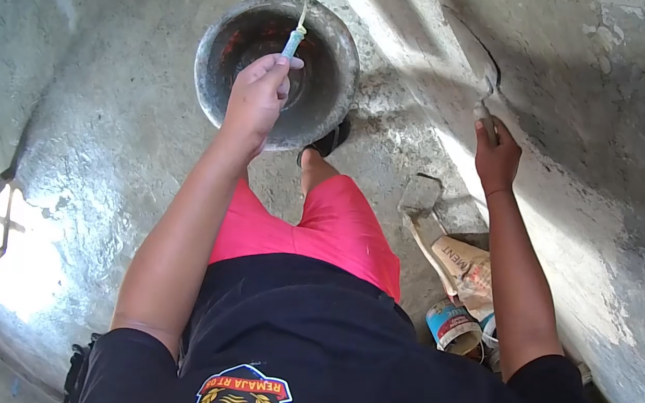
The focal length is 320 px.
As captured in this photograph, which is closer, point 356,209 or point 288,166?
point 356,209

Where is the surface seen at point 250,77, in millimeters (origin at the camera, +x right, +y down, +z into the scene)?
(-85, -138, 337)

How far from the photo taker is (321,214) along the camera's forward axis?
2.236 ft

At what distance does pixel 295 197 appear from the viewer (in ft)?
4.44

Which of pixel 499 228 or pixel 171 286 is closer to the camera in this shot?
pixel 171 286

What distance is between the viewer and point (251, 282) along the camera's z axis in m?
0.41

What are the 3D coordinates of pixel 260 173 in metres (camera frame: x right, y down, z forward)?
(-0.248, -0.108, 1.269)

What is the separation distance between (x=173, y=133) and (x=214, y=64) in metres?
0.72

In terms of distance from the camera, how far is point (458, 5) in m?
0.41

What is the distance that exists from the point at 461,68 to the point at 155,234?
62.5 centimetres

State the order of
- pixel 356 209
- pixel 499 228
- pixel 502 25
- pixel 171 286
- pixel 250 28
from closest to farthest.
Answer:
pixel 171 286 < pixel 502 25 < pixel 499 228 < pixel 250 28 < pixel 356 209

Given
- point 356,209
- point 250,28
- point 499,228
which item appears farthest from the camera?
point 356,209

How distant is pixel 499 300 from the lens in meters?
0.40

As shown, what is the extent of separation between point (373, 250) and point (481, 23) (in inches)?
17.57

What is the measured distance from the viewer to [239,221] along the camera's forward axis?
59.1cm

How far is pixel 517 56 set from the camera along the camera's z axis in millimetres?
369

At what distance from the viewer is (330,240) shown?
0.59 meters

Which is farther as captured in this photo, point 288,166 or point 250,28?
point 288,166

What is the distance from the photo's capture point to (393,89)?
1133mm

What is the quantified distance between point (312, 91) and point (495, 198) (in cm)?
45.1

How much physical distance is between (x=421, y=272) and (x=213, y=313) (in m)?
1.44

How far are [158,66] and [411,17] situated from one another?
35.69 inches

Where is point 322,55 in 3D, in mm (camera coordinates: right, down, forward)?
(-9, -308, 636)
